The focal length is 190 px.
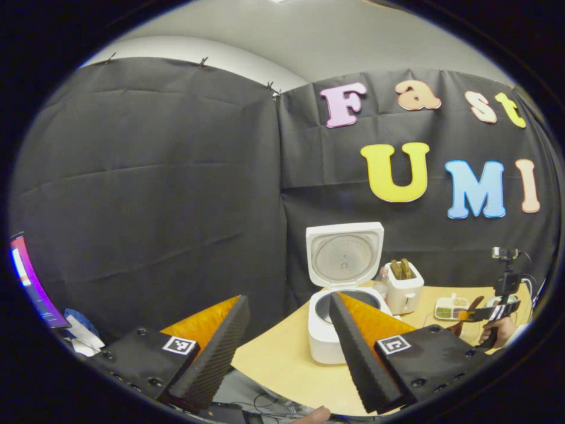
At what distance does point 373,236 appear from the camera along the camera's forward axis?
554 millimetres

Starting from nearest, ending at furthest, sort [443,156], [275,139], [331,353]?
1. [331,353]
2. [443,156]
3. [275,139]

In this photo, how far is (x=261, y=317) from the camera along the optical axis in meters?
1.019

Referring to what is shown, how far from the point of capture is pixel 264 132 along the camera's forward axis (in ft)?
3.808

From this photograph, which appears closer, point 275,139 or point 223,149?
point 223,149

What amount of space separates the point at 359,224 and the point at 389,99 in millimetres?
872

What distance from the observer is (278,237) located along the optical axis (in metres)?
1.186

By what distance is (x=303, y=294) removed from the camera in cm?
123.6

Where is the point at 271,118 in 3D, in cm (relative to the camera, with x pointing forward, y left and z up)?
(122.8, 8.5, 78.1)

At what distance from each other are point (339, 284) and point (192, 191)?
752 mm

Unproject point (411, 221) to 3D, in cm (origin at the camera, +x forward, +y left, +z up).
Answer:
(78.8, -64.8, -5.4)

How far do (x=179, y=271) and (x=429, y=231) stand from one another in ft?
3.931

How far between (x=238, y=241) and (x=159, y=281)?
47.3 cm

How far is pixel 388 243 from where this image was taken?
87.4 cm

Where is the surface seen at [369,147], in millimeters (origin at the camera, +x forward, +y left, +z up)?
(870, -462, 393)

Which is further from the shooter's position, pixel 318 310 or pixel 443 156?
pixel 443 156

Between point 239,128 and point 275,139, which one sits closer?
point 239,128

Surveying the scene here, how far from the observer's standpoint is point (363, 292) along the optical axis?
0.571 m

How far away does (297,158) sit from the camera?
46.44 inches

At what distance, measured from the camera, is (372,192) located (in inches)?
35.21

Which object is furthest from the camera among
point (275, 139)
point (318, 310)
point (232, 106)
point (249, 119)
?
point (275, 139)

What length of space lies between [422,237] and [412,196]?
24.3 cm

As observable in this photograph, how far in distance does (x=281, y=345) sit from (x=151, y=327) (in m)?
0.570
